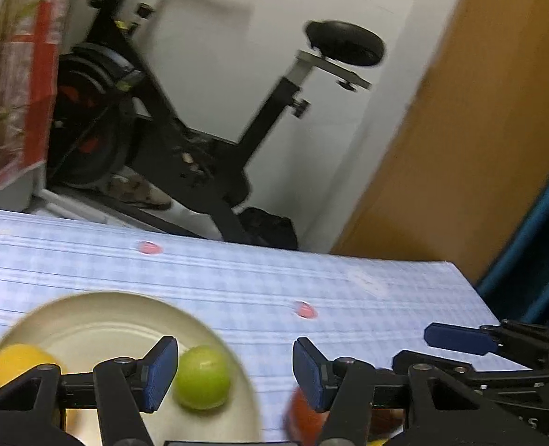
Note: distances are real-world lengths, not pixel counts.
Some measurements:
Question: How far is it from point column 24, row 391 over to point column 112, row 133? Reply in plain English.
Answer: The straight-line distance between point column 24, row 391 and point column 112, row 133 is 40.5 in.

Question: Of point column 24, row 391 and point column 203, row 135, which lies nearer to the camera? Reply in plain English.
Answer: Between point column 24, row 391 and point column 203, row 135, the one more in the foreground is point column 24, row 391.

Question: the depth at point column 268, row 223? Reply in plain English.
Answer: The distance from the camera to point column 268, row 223 is 48.9 in.

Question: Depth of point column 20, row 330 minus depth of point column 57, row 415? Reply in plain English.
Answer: The camera's distance to point column 20, row 330 is greater than its distance to point column 57, row 415 by 5.0 in.

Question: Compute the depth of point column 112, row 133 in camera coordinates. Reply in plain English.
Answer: Point column 112, row 133 appears at a camera distance of 37.5 in.

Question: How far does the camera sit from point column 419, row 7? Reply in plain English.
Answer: The distance from the camera to point column 419, row 7 is 35.4 in.

